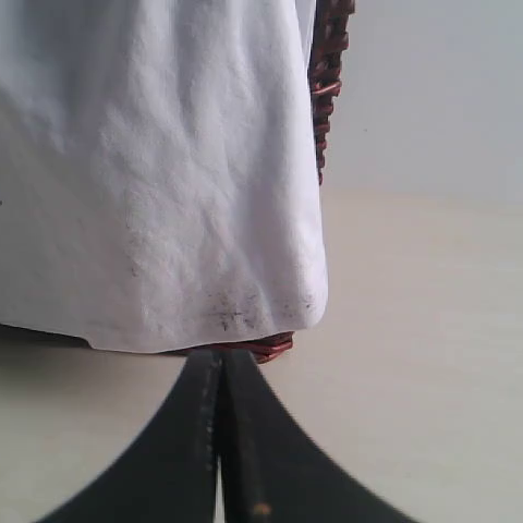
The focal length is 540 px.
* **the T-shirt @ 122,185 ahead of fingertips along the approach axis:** 15.7 cm.
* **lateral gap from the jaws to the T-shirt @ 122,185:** 4.5 cm to the left.
